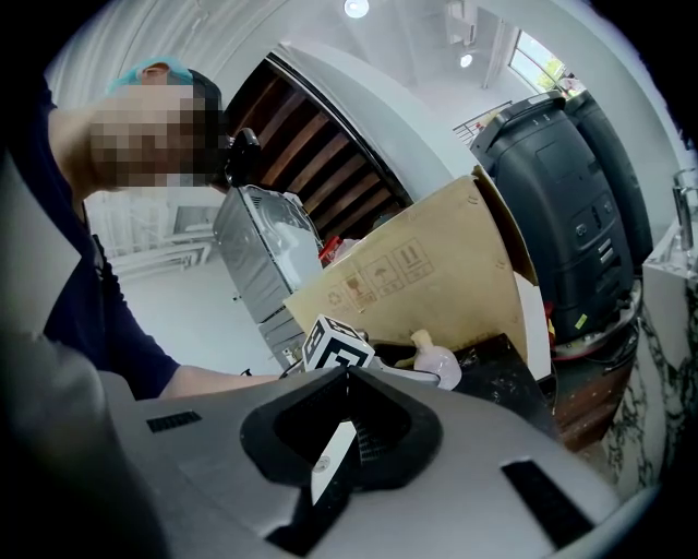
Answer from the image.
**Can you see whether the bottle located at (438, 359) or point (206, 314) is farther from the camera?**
Point (206, 314).

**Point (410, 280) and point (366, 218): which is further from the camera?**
Point (366, 218).

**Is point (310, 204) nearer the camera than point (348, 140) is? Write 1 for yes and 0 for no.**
0

